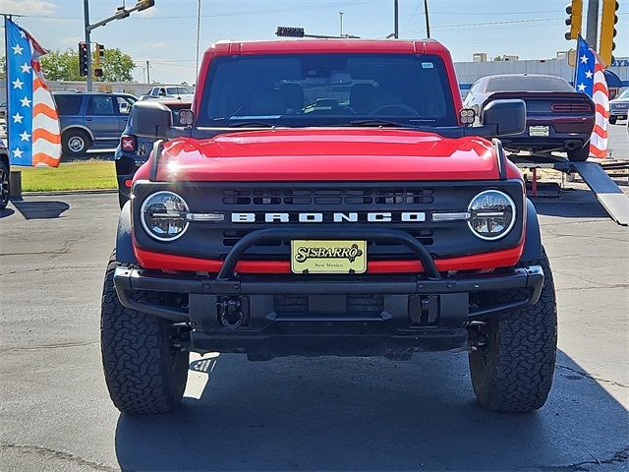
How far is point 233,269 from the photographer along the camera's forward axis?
11.5 ft

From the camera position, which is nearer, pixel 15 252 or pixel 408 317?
pixel 408 317

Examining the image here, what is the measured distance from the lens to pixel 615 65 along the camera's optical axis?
64438mm

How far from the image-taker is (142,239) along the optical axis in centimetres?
359

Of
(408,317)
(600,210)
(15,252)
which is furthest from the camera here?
(600,210)

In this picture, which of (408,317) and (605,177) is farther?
(605,177)

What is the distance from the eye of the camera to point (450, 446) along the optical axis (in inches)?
150

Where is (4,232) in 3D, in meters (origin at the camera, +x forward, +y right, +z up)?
(10.57, -4.02, 0.04)

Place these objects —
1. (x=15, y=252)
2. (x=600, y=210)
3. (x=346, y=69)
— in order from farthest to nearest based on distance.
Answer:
(x=600, y=210) → (x=15, y=252) → (x=346, y=69)

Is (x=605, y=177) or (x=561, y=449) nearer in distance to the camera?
(x=561, y=449)

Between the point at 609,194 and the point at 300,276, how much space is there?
30.6 feet

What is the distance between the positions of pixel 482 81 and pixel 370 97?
37.1ft

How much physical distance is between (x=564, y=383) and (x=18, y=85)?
12.2 m

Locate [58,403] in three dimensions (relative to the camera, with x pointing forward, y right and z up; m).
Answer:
(4.40, -1.38, -0.90)

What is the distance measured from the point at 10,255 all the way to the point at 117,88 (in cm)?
6033

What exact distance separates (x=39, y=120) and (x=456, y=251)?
1231 cm

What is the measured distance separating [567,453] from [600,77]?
39.4ft

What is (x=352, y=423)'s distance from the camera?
13.5 ft

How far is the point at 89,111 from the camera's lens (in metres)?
22.5

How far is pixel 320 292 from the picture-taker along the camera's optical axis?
11.3 ft

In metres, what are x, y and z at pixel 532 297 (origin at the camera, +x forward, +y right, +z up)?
(3.61, 0.96, -0.27)

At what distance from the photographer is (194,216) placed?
11.7 ft

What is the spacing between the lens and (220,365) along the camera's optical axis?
16.6 ft
